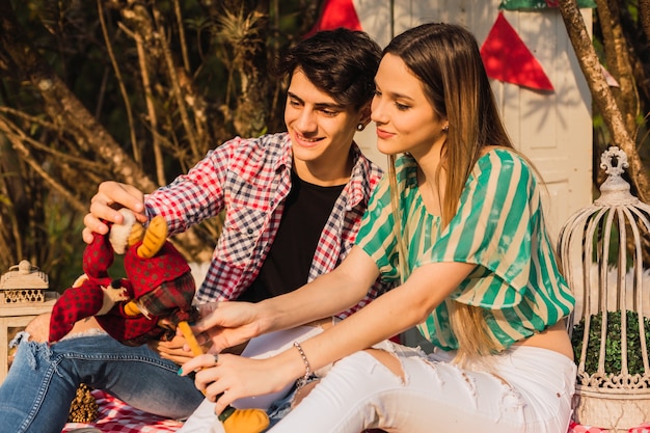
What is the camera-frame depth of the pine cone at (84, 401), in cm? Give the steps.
Edge pixels: (82, 383), (82, 423)
Actual span parallel to the image plane ≈ 12.0 cm
Span in the image = 423 - 383 = 40 px
Focal length ≈ 970 px
Distance from the camera = focal length * actual span / span in the image = 970 * 12.0 / 40 = 291.0 cm
